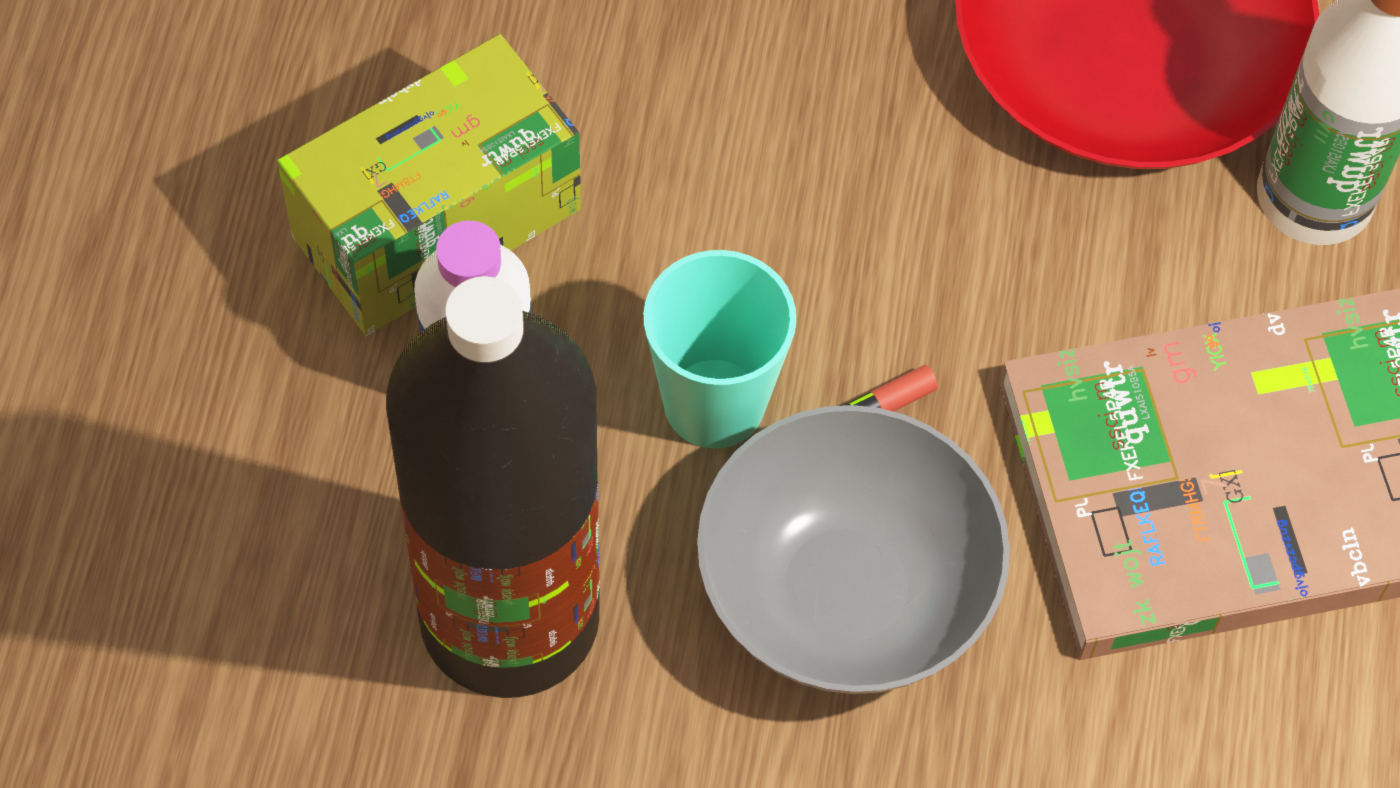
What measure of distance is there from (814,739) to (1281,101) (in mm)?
423

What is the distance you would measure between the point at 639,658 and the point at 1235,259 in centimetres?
38.1

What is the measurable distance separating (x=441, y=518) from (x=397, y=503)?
0.221 metres

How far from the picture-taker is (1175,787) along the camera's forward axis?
4.700ft

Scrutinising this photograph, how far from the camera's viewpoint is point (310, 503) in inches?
58.60

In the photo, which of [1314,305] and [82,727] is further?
[1314,305]

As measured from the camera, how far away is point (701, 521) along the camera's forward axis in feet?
4.700

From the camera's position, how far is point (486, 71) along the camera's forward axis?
4.963ft

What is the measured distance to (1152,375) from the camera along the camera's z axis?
1505 millimetres

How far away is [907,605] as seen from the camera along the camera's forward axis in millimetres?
1467

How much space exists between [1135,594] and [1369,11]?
29.8 cm

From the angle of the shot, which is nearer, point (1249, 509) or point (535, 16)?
point (1249, 509)

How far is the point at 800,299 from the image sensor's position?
5.074ft

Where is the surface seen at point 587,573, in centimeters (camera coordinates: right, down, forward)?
(-5.1, 8.2, 137.1)

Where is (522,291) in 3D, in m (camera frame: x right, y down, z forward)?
(-0.085, -0.049, 1.438)

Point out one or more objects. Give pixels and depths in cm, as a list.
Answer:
- bottle (498, 491): 123.7 cm
- box (430, 177): 148.4 cm

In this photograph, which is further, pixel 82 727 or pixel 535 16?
pixel 535 16

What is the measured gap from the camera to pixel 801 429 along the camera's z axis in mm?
1465
